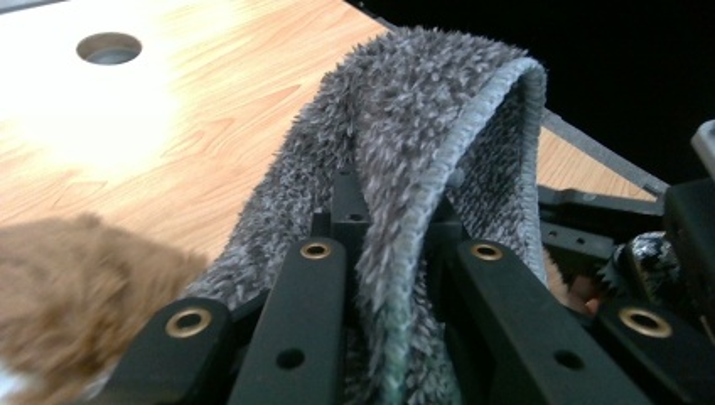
camera depth of the grey towel at (439, 152): 8cm
lens-to-point at (373, 309) distance: 7cm
depth reading for the point at (526, 270): 7cm
lens-to-point at (336, 279) distance: 7cm
